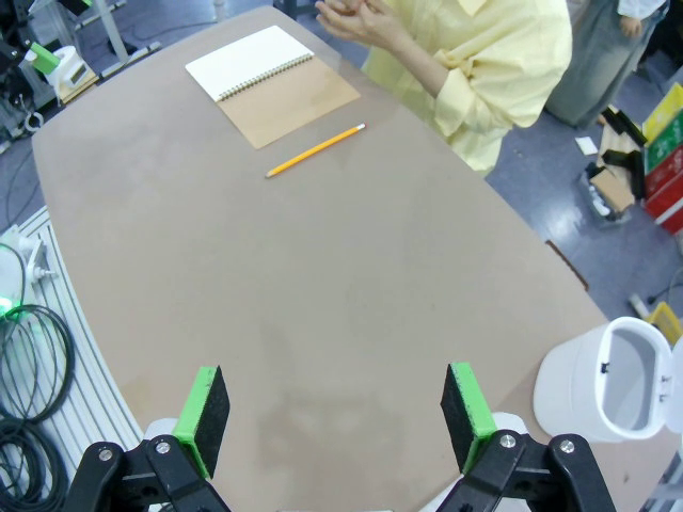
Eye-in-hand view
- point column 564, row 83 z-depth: 1642 millimetres
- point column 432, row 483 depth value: 396 millimetres
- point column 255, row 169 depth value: 550 millimetres
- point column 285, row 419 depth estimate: 419 millimetres
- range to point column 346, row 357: 452 millimetres
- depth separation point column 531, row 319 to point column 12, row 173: 1171 millimetres
